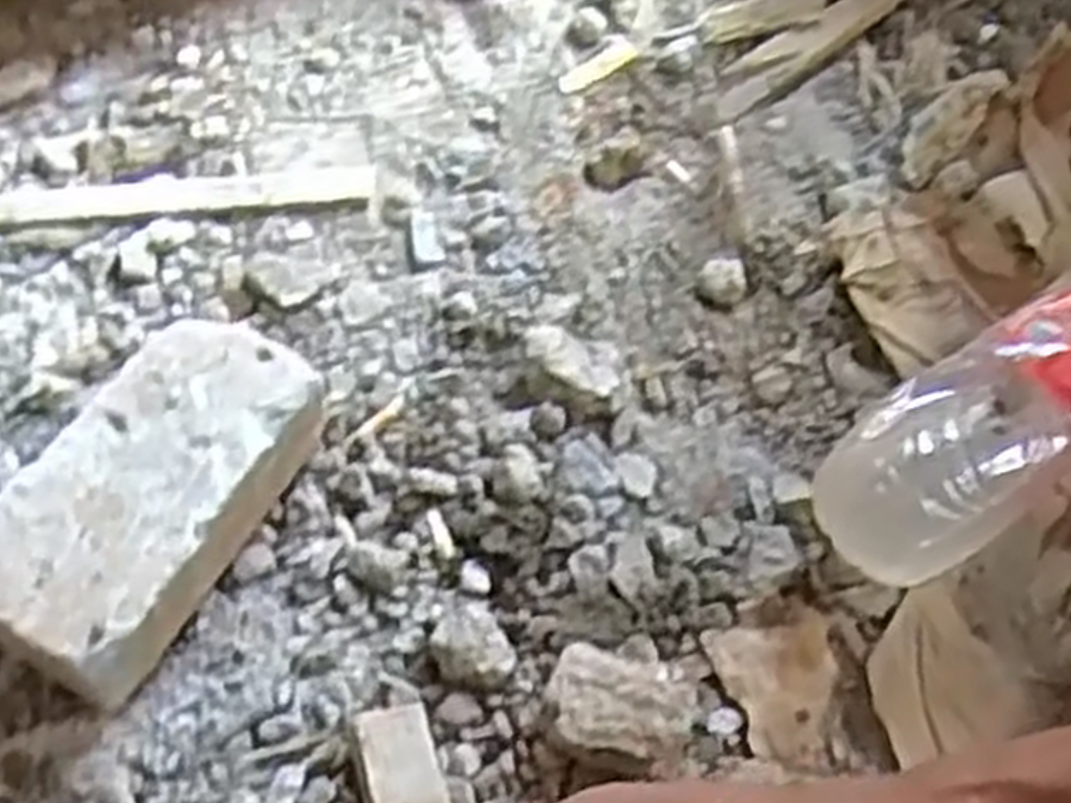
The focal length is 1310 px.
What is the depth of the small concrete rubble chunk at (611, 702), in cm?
67.1
